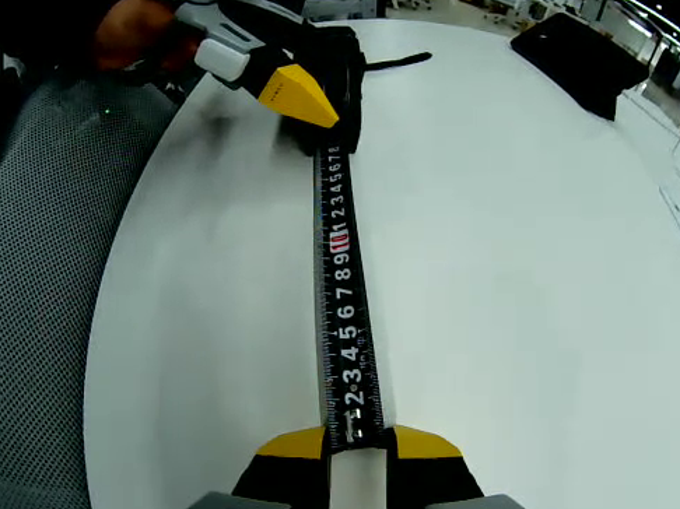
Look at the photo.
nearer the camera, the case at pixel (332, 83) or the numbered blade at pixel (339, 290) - The numbered blade
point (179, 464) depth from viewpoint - 4 inches
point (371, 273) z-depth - 6 inches
